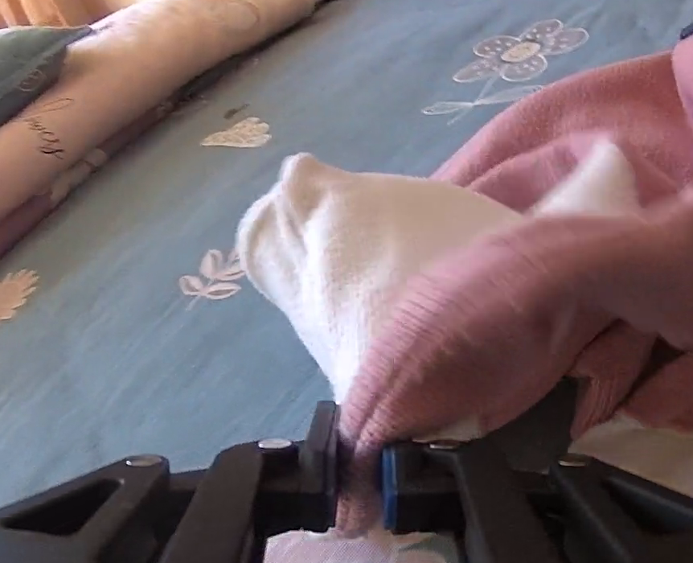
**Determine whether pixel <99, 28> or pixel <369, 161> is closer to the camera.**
pixel <369, 161>

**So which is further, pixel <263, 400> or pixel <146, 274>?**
pixel <146, 274>

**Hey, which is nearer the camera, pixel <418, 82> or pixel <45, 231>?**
pixel <418, 82>

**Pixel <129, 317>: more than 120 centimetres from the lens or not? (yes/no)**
no

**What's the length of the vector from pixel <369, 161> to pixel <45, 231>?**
53.7 centimetres

